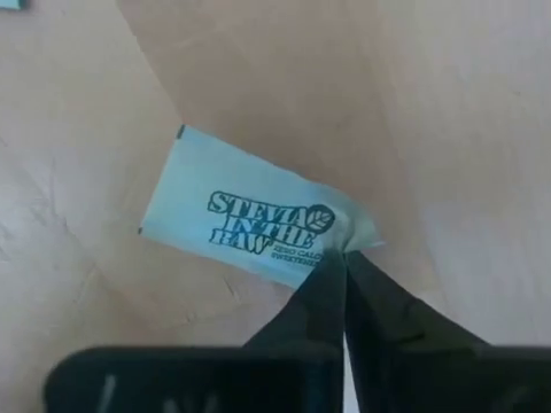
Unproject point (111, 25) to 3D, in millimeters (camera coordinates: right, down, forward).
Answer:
(-37, -41, 88)

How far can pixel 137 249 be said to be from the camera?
112 mm

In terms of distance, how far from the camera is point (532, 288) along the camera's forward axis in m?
0.101

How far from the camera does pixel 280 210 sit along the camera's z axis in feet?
0.328

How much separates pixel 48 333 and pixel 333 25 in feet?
0.429

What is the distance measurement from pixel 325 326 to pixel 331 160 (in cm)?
4.6

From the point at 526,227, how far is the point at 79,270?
0.129 metres

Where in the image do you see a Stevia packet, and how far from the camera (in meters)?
(248, 225), 0.103 meters

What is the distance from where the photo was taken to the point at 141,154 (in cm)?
10.0

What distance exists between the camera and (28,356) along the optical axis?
13.7 cm

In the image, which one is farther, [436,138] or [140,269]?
[140,269]

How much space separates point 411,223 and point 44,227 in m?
0.104

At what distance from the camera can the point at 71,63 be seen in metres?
0.092

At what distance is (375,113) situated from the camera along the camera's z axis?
87 mm

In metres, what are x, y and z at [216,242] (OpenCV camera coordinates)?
(-0.016, 0.010, 0.106)

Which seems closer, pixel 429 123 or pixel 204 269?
pixel 429 123

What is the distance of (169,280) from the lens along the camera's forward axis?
0.378 feet
